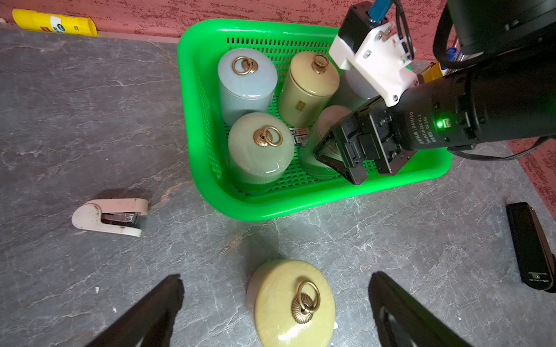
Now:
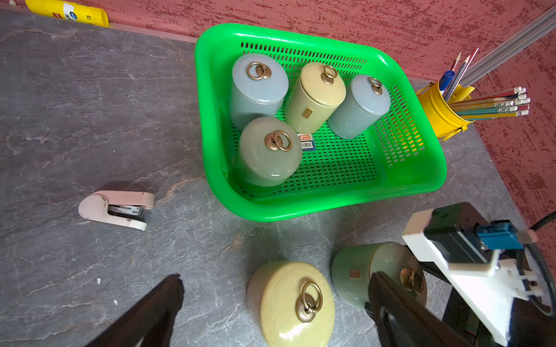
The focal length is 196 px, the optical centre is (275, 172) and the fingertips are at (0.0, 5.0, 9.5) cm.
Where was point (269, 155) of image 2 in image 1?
[259, 151]
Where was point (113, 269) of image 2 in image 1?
[110, 277]
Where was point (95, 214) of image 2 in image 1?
[88, 224]
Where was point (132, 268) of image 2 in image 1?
[130, 275]
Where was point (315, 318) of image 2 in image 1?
[313, 318]
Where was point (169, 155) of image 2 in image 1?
[162, 159]
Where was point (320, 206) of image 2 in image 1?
[318, 200]
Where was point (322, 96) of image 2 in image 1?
[314, 86]
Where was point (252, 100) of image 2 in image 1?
[240, 96]
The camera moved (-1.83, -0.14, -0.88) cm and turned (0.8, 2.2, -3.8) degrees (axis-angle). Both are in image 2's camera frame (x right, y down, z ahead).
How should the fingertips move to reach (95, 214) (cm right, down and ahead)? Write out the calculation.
In image 1: (88, 224)
Lens distortion: small
With the camera's turn undone = (88, 224) rotated by (-0.8, -2.2, 3.8) degrees = (69, 216)
Parallax in x = 69 − 95 = -26 px
Pixels from centre = 69 − 275 = -206 px
Depth = (focal length × move right − pixels from centre × move ahead) ÷ parallax = (196 × (-1.83) − (-206) × (-0.88)) ÷ (-26) = (-358.68 − 181.28) ÷ (-26) = -539.96 ÷ (-26) = 20.8 cm
Right of the camera ≈ -19.2 cm
Down from the camera ≈ 4.2 cm
From the fingertips = (right, down, depth) − fingertips = (-19.2, 4.2, 20.8) − (0.0, 5.0, 9.5) = (-19.2, -0.8, 11.3) cm
If I closed now, would that point be between the fingertips? no
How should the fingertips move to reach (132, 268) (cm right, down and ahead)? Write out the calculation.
In image 1: (130, 275)
Lens distortion: small
With the camera's turn undone = (130, 275) rotated by (-0.8, -2.2, 3.8) degrees = (110, 271)
Parallax in x = 110 − 132 = -22 px
Pixels from centre = 110 − 275 = -165 px
Depth = (focal length × move right − pixels from centre × move ahead) ÷ parallax = (196 × (-1.83) − (-165) × (-0.88)) ÷ (-22) = (-358.68 − 145.2) ÷ (-22) = -503.88 ÷ (-22) = 22.9 cm
Right of the camera ≈ -16.8 cm
Down from the camera ≈ 10.6 cm
From the fingertips = (right, down, depth) − fingertips = (-16.8, 10.6, 22.9) − (0.0, 5.0, 9.5) = (-16.8, 5.6, 13.4) cm
If I closed now, would that point be between the fingertips? no
